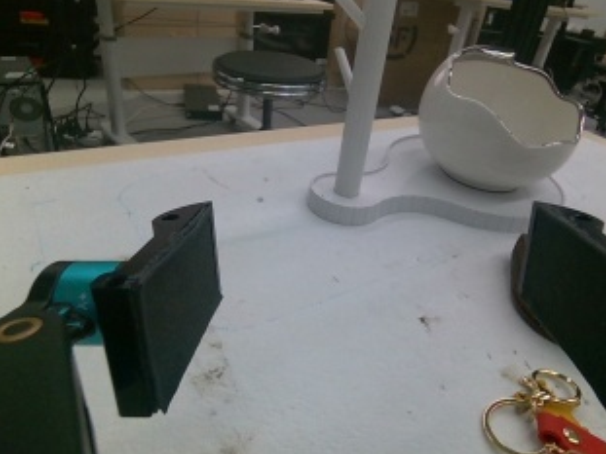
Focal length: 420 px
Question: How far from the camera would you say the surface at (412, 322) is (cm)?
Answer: 24 cm.

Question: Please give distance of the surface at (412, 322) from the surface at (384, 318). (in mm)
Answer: 16 mm.

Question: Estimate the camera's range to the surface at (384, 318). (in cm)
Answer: 24 cm.

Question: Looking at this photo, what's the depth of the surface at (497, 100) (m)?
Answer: 0.39 m.

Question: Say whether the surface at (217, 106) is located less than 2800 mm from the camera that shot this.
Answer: Yes.

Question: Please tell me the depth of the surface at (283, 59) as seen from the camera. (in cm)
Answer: 125 cm.

